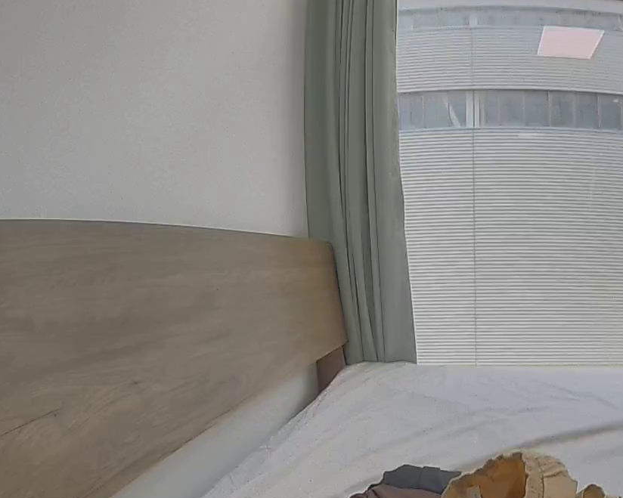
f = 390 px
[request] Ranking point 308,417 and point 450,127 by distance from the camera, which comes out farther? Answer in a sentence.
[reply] My answer is point 450,127.
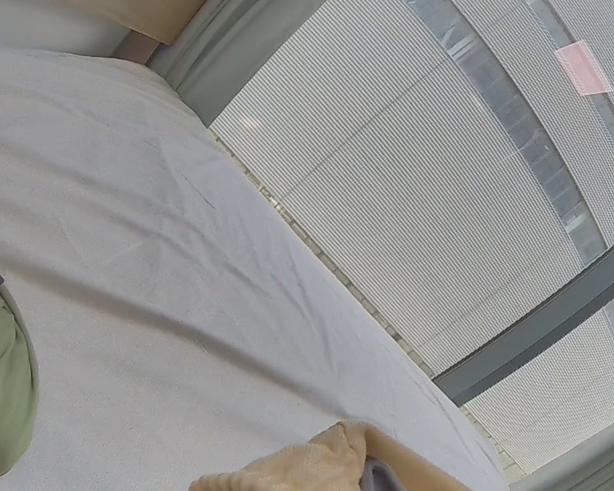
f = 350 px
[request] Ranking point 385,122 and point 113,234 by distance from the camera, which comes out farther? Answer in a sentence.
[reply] My answer is point 385,122.
